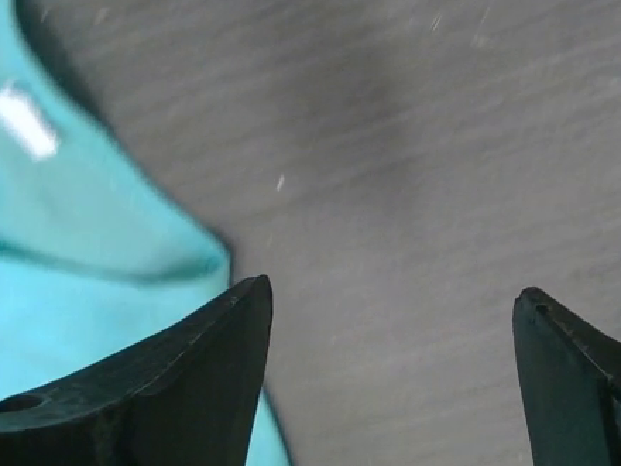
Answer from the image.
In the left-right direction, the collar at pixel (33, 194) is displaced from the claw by 14.6 cm to the left.
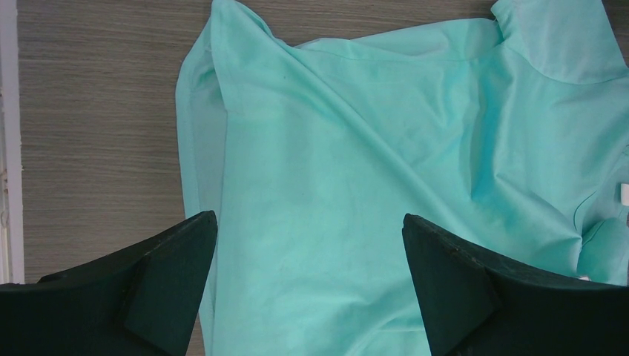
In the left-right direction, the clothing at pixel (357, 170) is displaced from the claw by 4.9 cm to the right.
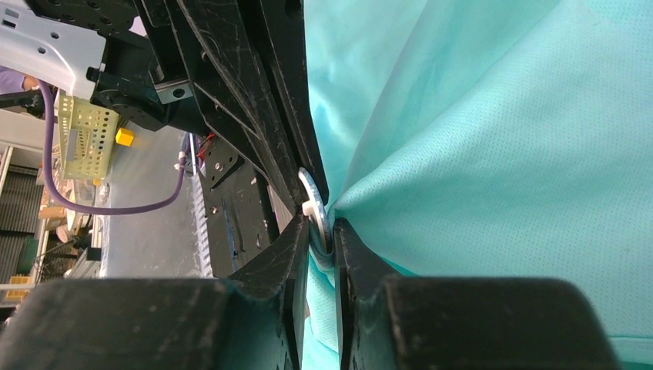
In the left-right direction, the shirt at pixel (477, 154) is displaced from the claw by 8.7 cm to the right.
